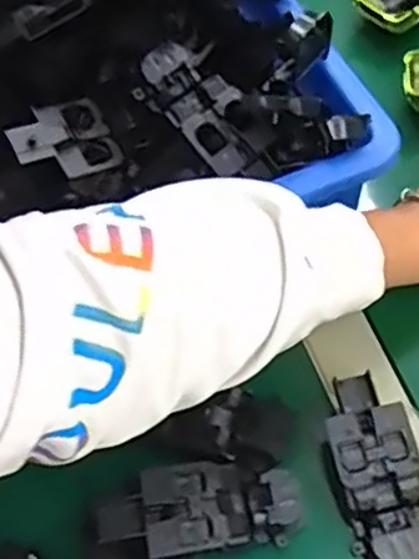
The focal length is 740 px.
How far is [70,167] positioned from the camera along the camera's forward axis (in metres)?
0.429

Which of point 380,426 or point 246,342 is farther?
point 380,426

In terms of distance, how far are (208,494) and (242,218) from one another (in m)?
0.138

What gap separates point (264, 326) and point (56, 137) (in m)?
0.172

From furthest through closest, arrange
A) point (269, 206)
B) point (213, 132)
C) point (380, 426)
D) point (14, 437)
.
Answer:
1. point (213, 132)
2. point (380, 426)
3. point (269, 206)
4. point (14, 437)

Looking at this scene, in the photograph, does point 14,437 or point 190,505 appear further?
point 190,505

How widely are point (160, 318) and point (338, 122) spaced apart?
0.166m

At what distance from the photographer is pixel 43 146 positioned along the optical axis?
0.416m

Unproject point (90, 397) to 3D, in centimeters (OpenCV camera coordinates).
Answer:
(-4.6, 4.6, 29.3)

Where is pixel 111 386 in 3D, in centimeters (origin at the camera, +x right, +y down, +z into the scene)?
(-3.8, 4.3, 29.7)

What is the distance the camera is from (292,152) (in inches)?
16.42

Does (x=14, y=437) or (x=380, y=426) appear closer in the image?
(x=14, y=437)

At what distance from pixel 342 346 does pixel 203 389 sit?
9.8 cm

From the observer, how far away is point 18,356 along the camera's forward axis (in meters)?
0.267

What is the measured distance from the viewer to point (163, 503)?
0.359m

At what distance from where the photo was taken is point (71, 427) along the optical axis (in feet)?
0.950

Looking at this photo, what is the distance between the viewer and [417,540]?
35.3 centimetres

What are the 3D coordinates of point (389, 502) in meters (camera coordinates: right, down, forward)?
(0.092, 0.114, 0.361)

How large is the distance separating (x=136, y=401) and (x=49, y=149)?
17.1cm

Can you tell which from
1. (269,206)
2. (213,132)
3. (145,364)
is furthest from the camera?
(213,132)

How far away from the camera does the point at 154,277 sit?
0.965 feet

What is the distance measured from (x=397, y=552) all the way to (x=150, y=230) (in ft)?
0.654

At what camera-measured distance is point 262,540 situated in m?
0.366
